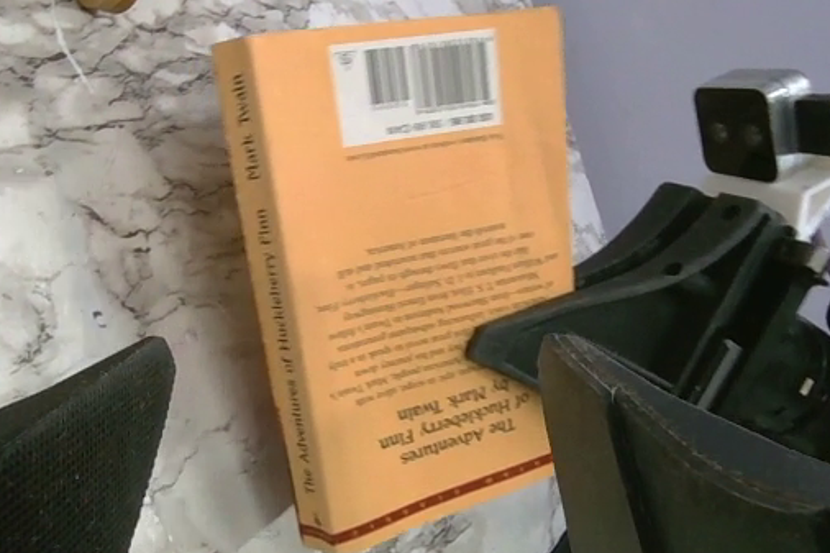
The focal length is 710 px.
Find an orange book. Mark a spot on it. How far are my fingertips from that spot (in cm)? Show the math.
Where the fingertips would meet: pixel (354, 350), depth ≈ 14.9 cm
Orange book: pixel (394, 120), depth ≈ 22.5 cm
Ahead = object depth - fingertip depth = 22.5 - 14.9 = 7.6 cm
Right of the fingertips ≈ 0.9 cm
Down from the fingertips ≈ -6.3 cm
Straight-line distance = √(ahead² + right² + down²) = √(7.6² + 0.9² + (-6.3)²) = 9.9 cm
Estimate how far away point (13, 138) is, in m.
0.227
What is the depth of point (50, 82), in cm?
24.4
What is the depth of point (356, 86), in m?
0.219
